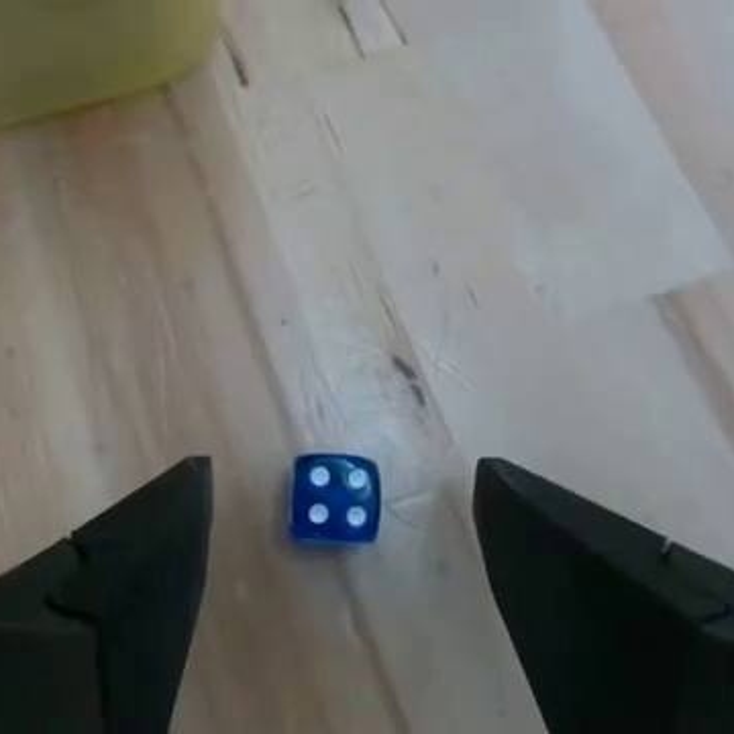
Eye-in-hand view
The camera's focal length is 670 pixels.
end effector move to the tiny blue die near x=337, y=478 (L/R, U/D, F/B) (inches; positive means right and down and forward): (-0.1, -0.1, -0.1)
